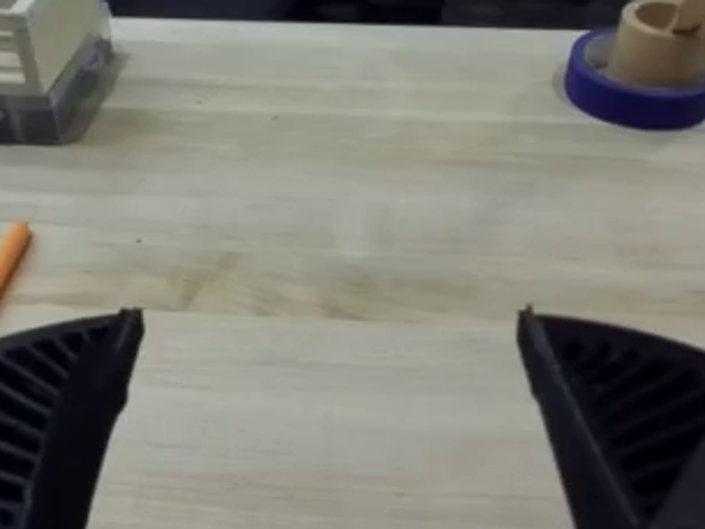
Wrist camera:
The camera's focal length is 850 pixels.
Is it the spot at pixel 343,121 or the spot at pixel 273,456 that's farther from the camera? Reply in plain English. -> Farther: the spot at pixel 343,121
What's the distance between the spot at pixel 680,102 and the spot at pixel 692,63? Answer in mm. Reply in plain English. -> Roughly 25mm in a straight line.
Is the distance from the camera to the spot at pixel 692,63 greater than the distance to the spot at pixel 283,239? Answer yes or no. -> yes
